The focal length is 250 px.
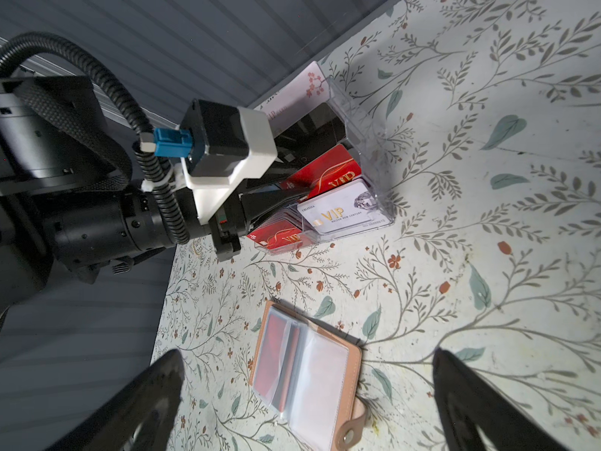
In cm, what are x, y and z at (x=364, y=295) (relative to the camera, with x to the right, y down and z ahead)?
(6.4, 6.6, 25.4)

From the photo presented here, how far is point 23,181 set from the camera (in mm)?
153

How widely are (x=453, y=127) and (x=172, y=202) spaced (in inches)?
9.65

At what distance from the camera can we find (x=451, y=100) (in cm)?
23.1

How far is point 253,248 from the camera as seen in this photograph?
0.423 meters

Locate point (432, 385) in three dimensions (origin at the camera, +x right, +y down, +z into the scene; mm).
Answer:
(102, 116, 195)

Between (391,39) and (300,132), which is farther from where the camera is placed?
(391,39)

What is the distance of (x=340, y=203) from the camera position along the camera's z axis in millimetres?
253

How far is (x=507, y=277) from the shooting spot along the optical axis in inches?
6.86

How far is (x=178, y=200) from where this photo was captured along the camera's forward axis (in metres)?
0.208

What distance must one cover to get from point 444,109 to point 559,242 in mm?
139

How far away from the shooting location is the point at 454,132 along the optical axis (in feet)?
0.730

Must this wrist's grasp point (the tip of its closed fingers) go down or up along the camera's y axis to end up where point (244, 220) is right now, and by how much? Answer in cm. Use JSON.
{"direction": "up", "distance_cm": 5.3}

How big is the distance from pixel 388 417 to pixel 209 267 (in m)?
0.415

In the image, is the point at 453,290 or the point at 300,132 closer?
the point at 453,290

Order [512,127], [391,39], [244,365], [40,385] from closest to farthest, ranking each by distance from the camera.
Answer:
[512,127], [391,39], [244,365], [40,385]

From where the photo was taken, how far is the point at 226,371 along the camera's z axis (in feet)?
1.318

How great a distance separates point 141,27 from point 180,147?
477mm

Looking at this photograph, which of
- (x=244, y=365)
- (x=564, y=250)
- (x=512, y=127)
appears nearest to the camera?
(x=564, y=250)

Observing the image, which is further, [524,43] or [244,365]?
[244,365]

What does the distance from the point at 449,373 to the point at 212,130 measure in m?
0.142

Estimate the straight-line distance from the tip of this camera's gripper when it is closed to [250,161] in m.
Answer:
0.100

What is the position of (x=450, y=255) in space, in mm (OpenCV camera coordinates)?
(124, 23, 204)

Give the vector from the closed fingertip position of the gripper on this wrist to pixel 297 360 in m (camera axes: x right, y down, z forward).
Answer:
(-0.006, 0.090, 0.185)

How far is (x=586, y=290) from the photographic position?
14.6cm

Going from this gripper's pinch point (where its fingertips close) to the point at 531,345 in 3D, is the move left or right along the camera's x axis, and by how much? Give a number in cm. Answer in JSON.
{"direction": "right", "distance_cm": 14.6}

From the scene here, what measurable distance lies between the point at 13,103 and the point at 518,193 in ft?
1.050
